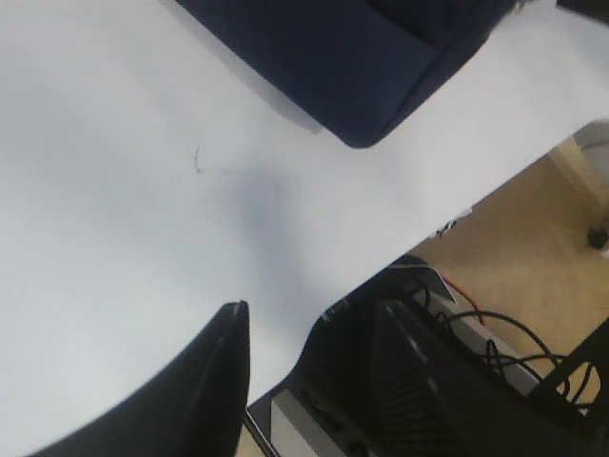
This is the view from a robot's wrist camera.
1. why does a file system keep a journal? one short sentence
It logs pending changes so the file system can recover cleanly after a crash.
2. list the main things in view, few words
table, dark navy item, cables, floor, gripper fingers
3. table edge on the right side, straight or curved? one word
Straight
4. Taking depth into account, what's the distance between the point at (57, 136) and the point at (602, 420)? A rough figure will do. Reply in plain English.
About 23 inches.
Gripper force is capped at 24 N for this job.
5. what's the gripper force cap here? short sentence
The gripper force is capped at 24 N.
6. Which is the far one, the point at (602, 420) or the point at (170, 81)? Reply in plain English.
The point at (602, 420) is the more distant one.
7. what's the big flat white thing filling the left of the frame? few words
a white tabletop
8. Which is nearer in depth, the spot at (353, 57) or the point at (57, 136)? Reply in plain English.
That would be the spot at (353, 57).
